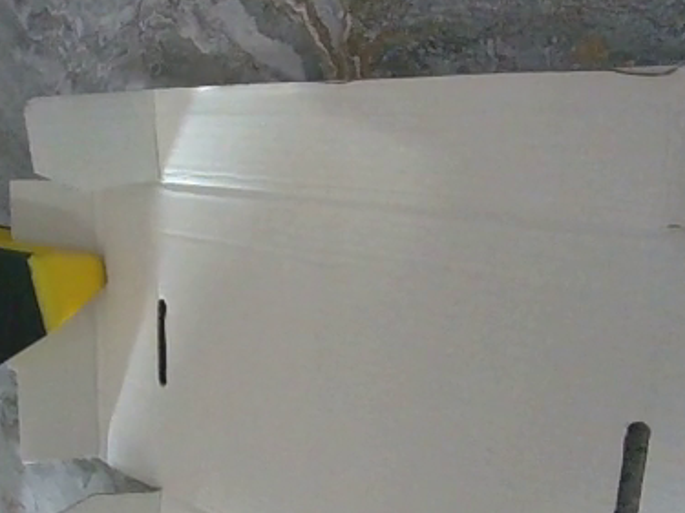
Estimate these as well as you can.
Measure pixel 362,22 to pixel 196,320, straight line.
[A] 3.7 in [B] 5.2 in
Answer:
[B]
Estimate the camera's range to pixel 196,320.
[A] 2.8 in [B] 11.6 in [C] 23.8 in [D] 5.7 in
Answer:
[B]
Work out which of pixel 539,331 and pixel 362,22 is closer to the camera.
[A] pixel 539,331 [B] pixel 362,22
Answer:
[A]
which one closer to camera, pixel 479,251 or pixel 207,240?
[A] pixel 479,251 [B] pixel 207,240
Answer:
[A]
